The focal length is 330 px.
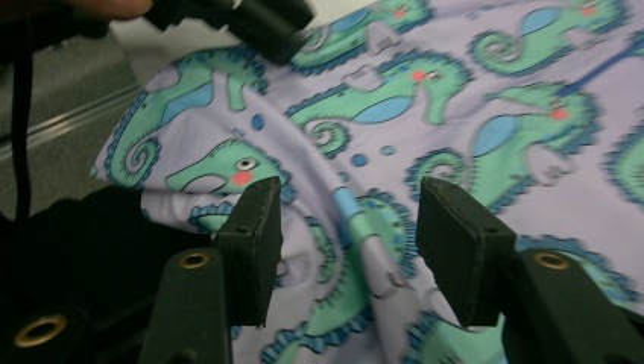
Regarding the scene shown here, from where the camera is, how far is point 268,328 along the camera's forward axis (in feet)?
0.423

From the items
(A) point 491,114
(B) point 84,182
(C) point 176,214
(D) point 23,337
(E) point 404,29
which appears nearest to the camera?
(D) point 23,337

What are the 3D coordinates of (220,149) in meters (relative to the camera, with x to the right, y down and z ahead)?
(-0.050, -0.017, 0.166)

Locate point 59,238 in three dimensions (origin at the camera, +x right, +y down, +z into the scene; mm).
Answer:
(-199, 43, 250)

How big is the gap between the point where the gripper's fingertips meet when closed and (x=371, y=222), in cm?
4.0

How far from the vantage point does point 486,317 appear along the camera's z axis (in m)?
0.076

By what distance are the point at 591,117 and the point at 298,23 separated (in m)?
0.174

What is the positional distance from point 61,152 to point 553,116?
1427 millimetres

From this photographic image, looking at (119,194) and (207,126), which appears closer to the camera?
(207,126)

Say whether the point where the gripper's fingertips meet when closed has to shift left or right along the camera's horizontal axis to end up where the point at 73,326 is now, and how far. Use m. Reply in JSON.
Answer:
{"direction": "left", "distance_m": 0.050}

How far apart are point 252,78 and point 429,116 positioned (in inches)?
4.28

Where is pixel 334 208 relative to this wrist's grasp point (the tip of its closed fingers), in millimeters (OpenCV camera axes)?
(-2, 4, 39)

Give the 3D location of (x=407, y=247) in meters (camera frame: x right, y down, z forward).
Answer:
(0.038, 0.028, 0.143)

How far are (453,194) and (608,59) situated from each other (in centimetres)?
18.9

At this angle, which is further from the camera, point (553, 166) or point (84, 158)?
point (84, 158)

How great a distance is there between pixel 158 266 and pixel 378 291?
0.175m

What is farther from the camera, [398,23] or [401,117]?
[398,23]

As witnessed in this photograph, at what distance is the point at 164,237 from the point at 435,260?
8.44 inches

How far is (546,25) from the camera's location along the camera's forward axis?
221mm

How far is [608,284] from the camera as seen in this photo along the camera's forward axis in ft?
0.423

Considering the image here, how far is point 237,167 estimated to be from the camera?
161mm

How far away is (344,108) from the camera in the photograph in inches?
7.48

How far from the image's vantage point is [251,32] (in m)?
0.185

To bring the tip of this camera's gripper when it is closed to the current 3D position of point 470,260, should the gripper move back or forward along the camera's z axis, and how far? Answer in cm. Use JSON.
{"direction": "back", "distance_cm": 3.8}

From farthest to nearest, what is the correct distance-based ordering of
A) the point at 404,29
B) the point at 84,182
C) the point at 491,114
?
1. the point at 84,182
2. the point at 404,29
3. the point at 491,114

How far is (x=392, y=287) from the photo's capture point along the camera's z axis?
0.132 metres

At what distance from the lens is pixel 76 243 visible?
247mm
